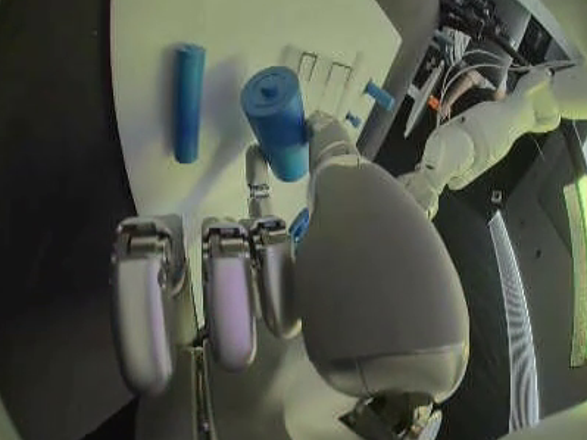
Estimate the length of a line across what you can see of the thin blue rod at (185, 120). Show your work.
Actual size ≈ 5.0 cm
Opposite edges: (182, 162), (191, 45)
Apparent size = √((191 - 182)² + (162 - 45)²) = 117 px
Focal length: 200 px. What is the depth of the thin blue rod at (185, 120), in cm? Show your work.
Distance from the camera = focal length × actual size / apparent size = 200 × 5.0 / 117 = 8.5 cm
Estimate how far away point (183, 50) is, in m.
0.073
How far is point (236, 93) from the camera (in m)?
0.121
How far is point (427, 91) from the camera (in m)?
1.333
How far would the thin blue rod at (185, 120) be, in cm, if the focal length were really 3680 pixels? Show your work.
Distance from the camera = focal length × actual size / apparent size = 3680 × 5.0 / 117 = 157.3 cm
